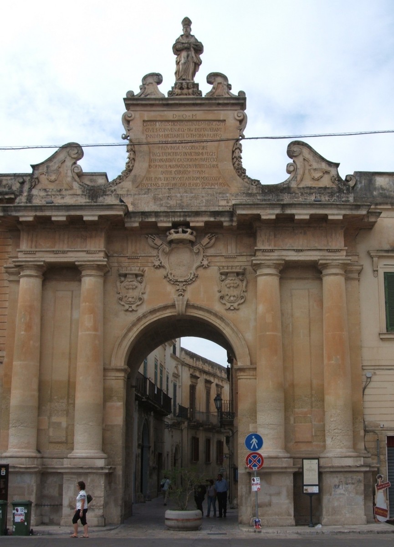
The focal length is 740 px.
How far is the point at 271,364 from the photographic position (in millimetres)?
19125

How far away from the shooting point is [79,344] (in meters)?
19.6

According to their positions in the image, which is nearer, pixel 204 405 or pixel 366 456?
pixel 366 456

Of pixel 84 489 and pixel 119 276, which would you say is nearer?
pixel 84 489

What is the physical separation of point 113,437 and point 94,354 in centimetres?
227

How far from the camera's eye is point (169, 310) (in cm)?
2030

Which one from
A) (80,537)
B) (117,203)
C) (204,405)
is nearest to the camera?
(80,537)

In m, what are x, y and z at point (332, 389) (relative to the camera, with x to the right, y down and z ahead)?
(3.48, 2.97, 18.98)

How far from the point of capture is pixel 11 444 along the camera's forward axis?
19.0 meters

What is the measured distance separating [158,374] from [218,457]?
14774 mm

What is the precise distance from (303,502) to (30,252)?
9.73 metres

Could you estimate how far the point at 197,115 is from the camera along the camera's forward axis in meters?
21.0

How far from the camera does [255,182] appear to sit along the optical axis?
20516 mm

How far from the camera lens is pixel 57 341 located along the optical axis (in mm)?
20250

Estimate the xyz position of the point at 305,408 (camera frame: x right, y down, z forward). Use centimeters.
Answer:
(287, 354, 1950)

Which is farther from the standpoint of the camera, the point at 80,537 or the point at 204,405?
the point at 204,405

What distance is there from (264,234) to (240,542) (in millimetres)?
8126

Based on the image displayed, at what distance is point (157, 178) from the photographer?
68.2ft

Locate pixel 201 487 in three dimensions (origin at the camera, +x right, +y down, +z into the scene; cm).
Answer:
(15, 695, 2406)

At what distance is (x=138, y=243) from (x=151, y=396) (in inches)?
642

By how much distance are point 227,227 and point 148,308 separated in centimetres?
311

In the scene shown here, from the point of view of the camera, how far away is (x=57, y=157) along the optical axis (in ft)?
68.3

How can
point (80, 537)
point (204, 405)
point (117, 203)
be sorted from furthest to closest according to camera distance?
point (204, 405), point (117, 203), point (80, 537)
